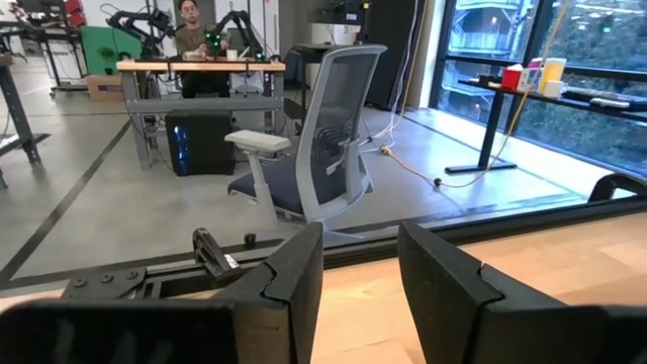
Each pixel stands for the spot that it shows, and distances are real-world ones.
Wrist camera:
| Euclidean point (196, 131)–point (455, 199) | 1.73 metres |
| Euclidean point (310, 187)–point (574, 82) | 2.79 metres |
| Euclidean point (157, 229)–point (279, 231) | 0.85 metres |
